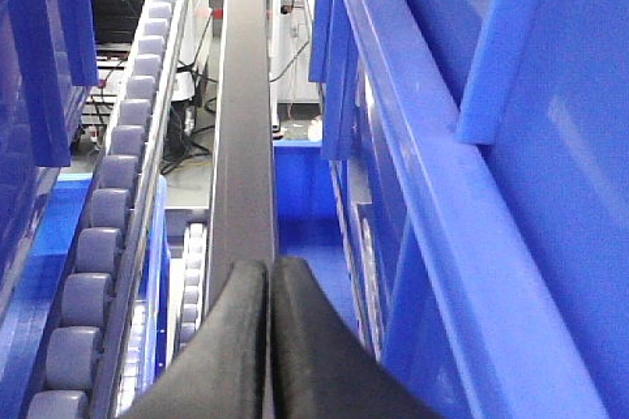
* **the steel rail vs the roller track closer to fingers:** The roller track
